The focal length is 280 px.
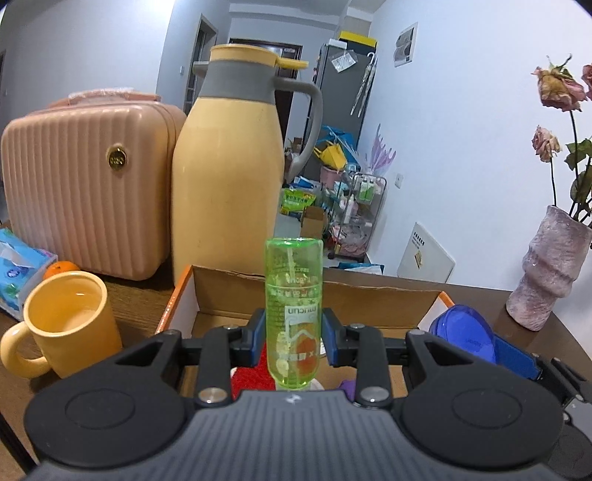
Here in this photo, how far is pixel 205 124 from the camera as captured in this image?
0.261 meters

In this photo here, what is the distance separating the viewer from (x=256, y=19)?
3283mm

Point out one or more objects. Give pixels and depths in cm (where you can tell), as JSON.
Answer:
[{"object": "yellow mug", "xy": [67, 326]}, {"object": "pink ribbed case", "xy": [81, 185], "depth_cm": 25.8}, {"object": "blue tissue pack", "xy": [19, 270]}, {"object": "green translucent bottle", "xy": [293, 296], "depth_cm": 13.4}, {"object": "yellow thermos jug", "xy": [229, 167], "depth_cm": 27.5}, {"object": "open cardboard box", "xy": [370, 296], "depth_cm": 33.1}]

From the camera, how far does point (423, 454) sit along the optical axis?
0.037 meters

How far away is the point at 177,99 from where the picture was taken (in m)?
2.518

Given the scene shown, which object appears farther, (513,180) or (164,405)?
(513,180)

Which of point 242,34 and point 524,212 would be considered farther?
point 242,34

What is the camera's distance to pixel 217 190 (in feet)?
0.929

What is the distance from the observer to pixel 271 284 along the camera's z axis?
138 millimetres

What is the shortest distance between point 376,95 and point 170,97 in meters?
2.047

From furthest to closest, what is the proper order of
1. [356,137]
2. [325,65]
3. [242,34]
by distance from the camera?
[242,34] > [356,137] > [325,65]

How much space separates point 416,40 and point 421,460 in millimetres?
2179

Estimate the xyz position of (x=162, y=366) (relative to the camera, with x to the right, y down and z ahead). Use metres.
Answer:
(-0.039, 0.035, 0.069)

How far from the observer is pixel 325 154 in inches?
96.55

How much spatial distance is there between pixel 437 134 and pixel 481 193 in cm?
51.1

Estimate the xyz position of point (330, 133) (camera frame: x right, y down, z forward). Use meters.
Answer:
(0.336, -1.043, 2.392)

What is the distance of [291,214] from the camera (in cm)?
267.2

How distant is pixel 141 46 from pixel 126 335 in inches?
105.99
